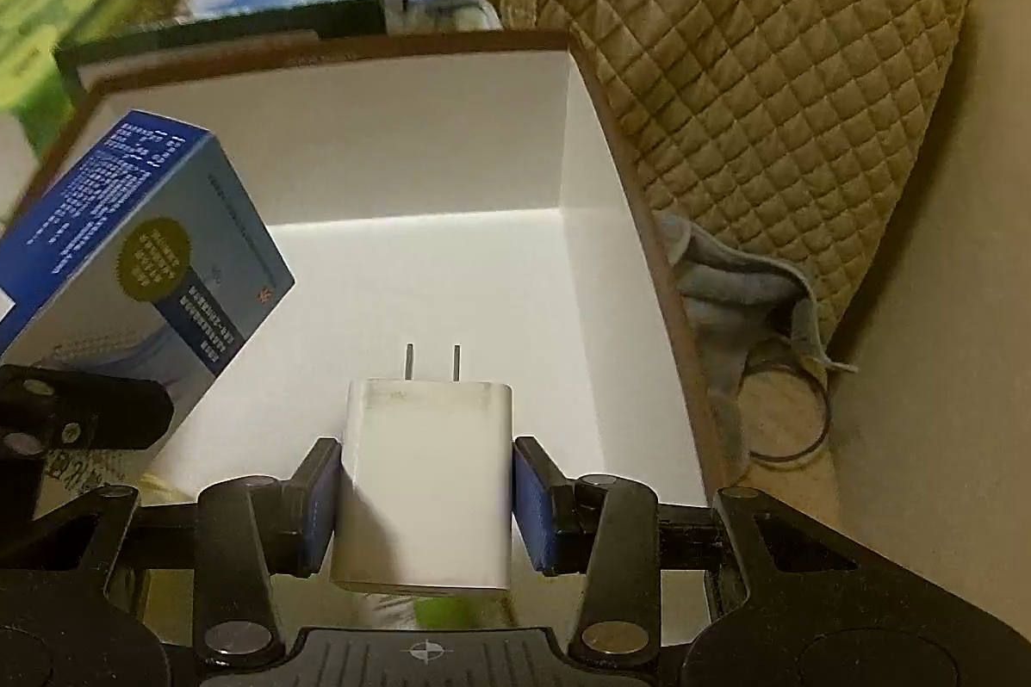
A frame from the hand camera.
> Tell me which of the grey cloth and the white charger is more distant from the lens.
grey cloth
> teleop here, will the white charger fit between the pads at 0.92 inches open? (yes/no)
No
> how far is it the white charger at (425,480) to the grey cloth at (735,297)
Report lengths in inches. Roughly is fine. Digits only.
21
